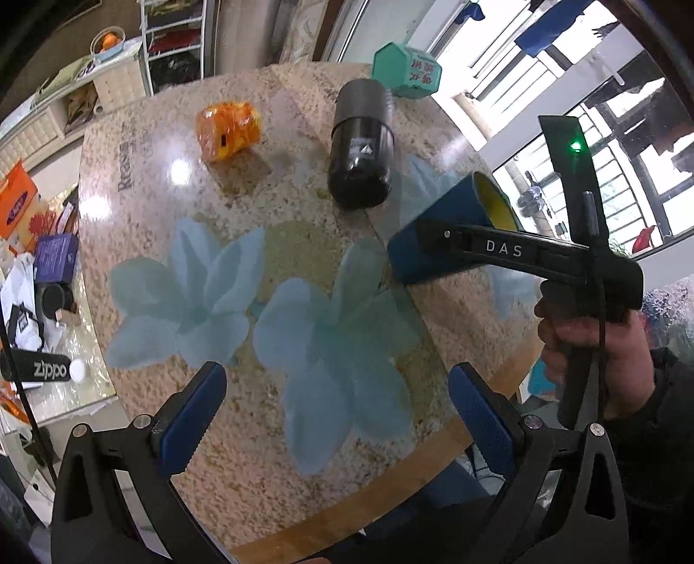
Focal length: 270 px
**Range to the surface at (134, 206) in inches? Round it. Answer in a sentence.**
The distance from the camera to the surface at (134, 206) is 9 inches.

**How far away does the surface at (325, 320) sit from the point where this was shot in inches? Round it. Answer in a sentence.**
From the lens, the surface at (325, 320) is about 10 inches away.

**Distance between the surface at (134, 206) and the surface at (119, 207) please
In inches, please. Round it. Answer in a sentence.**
Between the surface at (134, 206) and the surface at (119, 207), the distance is 1 inch.

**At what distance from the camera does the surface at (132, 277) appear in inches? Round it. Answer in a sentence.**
The range from the camera to the surface at (132, 277) is 8 inches.

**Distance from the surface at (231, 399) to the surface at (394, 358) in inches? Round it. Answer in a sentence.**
Measured in 3D, the distance from the surface at (394, 358) to the surface at (231, 399) is 7 inches.

